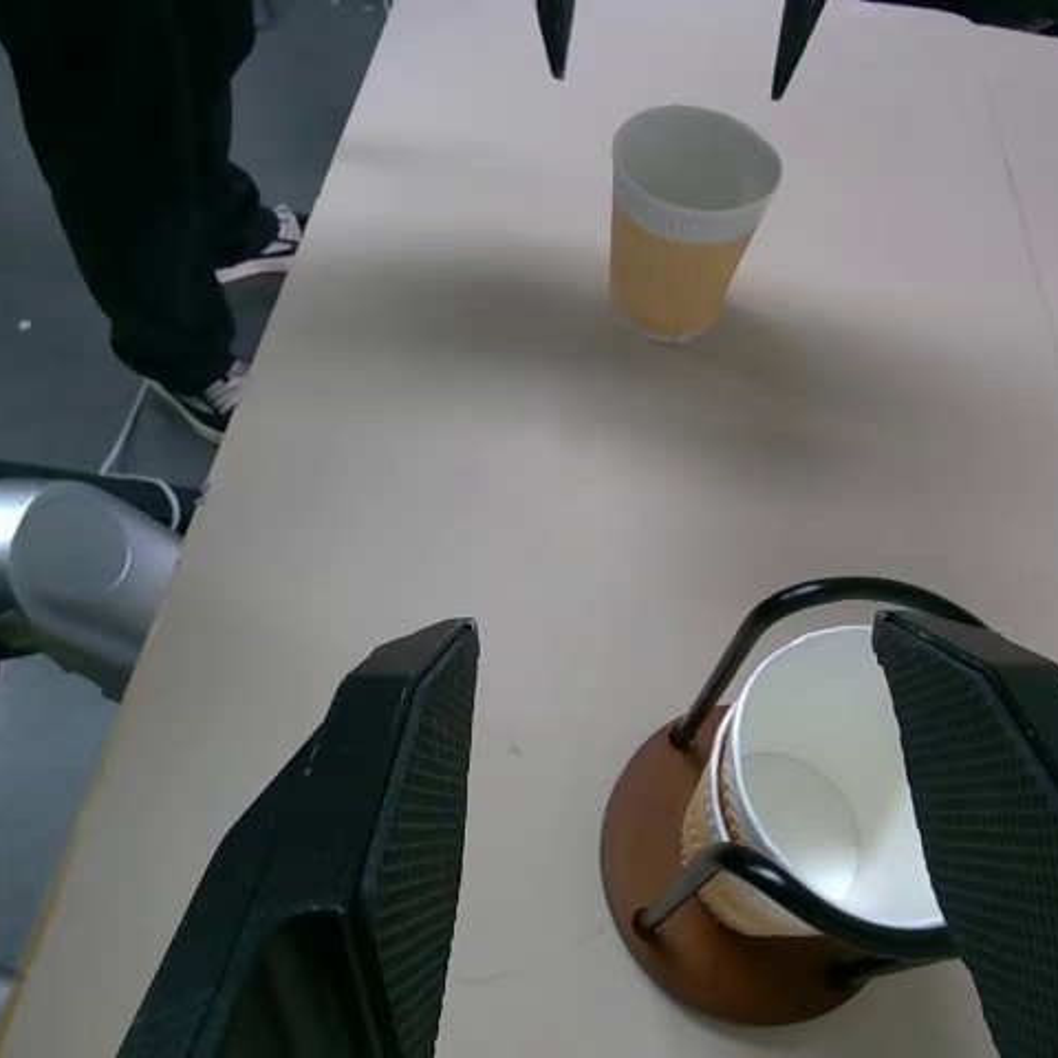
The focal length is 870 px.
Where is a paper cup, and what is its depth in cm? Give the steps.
Pixel: (695, 175)
Opposite edges: (624, 318), (717, 116)
Span in the image = √((717 − 624)² + (318 − 116)²) = 222 px
True span ≈ 9.9 cm
Depth = focal length × true span ÷ span in the image = 870 × 9.9 ÷ 222 = 38.8 cm
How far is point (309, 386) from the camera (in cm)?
38.3
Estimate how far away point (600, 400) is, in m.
0.40
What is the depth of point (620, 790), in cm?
29.8
